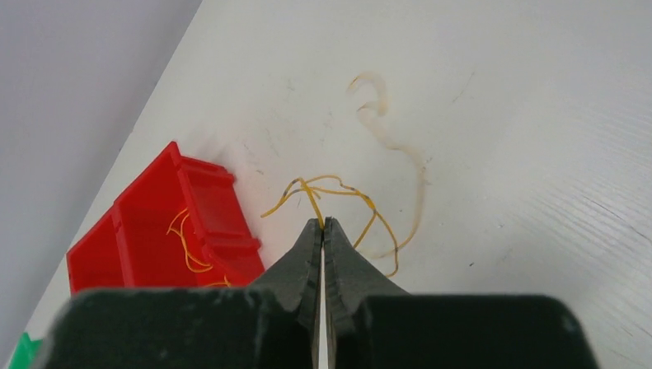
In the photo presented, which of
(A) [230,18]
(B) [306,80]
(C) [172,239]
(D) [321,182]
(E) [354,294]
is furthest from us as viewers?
(A) [230,18]

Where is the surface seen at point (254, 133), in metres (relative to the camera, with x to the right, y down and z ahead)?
(-0.086, -0.061, 0.425)

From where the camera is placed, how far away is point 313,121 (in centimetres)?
38.0

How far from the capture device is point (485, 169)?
0.279 metres

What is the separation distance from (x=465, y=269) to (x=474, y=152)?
0.093 meters

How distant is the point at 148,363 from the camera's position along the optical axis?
2.9 cm

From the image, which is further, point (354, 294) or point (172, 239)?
point (172, 239)

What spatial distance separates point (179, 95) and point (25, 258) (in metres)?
0.403

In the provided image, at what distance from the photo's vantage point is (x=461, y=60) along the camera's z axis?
305 millimetres

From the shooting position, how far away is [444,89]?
309mm

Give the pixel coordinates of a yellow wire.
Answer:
(368,202)

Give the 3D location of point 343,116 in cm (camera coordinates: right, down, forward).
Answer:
(1.8, -6.9, 36.1)

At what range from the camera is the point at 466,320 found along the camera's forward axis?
3.1 cm

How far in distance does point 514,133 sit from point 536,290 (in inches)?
4.56

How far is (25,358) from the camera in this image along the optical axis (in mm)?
483

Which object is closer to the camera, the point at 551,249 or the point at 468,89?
the point at 551,249

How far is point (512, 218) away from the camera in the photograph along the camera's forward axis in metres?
0.262

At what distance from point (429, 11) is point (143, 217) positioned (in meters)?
0.383
